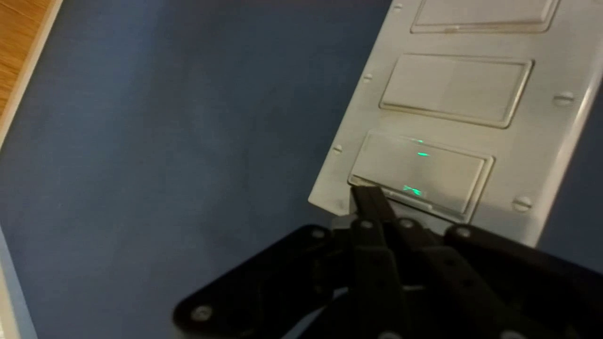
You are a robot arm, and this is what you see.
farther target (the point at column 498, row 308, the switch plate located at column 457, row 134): the switch plate located at column 457, row 134
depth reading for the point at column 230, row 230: 25 cm
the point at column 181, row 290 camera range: 27 cm
